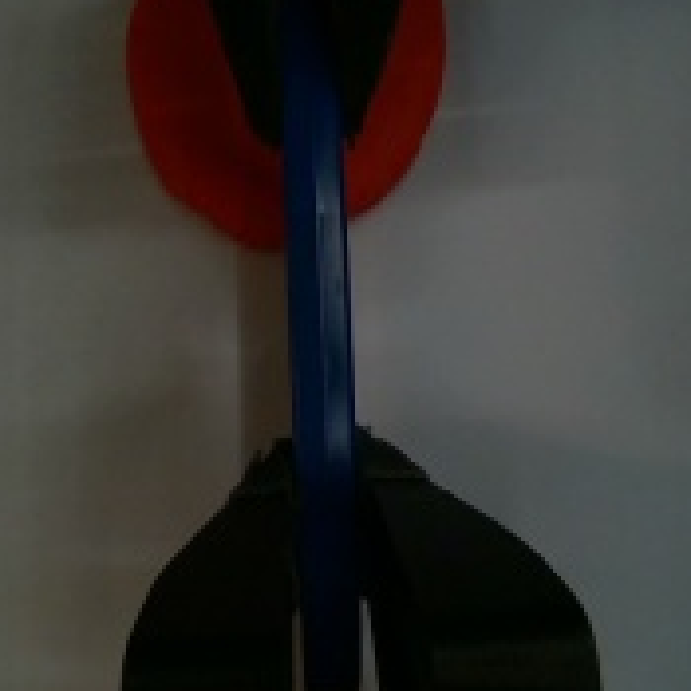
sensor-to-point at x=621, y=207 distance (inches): 7.2
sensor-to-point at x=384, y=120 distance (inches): 6.6
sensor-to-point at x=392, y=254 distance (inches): 7.2
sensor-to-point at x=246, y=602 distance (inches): 3.1
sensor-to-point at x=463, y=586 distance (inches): 3.2
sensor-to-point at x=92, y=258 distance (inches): 7.3
